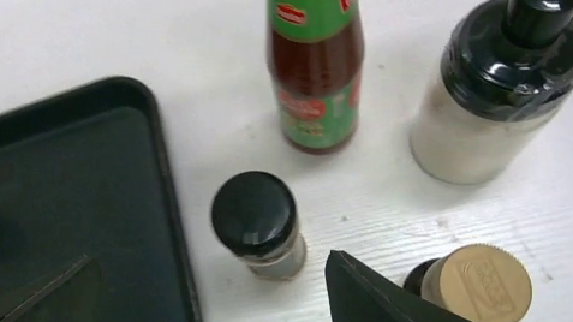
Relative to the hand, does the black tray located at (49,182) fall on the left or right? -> left
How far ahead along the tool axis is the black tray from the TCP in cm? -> 17.2
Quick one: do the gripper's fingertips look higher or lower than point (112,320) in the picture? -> higher
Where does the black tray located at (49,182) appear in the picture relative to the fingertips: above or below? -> above
